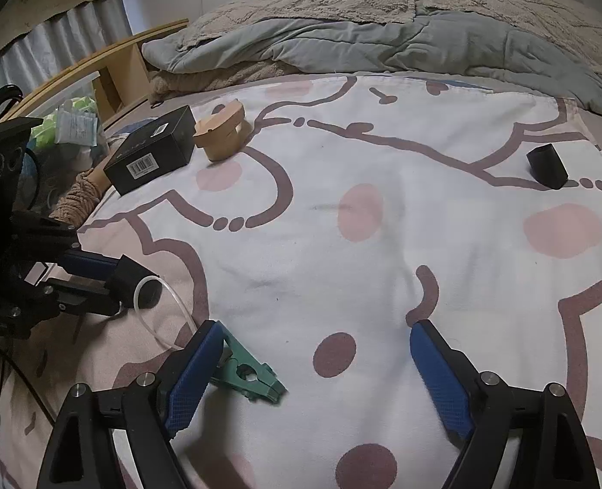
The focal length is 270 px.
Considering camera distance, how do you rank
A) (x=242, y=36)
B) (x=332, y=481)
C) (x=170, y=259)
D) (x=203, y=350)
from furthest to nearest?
(x=242, y=36), (x=170, y=259), (x=203, y=350), (x=332, y=481)

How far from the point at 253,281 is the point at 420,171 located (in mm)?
131

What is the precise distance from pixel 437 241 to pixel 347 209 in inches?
2.20

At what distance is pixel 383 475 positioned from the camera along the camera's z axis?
6.0 centimetres

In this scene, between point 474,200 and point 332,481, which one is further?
point 474,200

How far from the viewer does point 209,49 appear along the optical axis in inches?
21.04

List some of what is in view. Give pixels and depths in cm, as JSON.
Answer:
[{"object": "green clip", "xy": [248, 376], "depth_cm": 10.0}]

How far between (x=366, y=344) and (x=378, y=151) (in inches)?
5.99

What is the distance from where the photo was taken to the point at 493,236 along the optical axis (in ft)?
0.377

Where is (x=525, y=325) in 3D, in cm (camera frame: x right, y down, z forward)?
(9.4, 3.3, 7.8)

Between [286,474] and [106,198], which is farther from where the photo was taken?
[106,198]

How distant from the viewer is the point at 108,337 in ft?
0.418

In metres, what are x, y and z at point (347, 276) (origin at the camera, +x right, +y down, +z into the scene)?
(0.022, 0.015, 0.123)

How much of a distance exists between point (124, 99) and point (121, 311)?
4.114ft

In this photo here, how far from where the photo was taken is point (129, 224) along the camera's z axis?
0.684 ft

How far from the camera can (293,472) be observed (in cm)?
6.8

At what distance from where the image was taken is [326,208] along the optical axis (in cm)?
16.1

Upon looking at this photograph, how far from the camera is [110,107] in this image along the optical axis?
0.870m
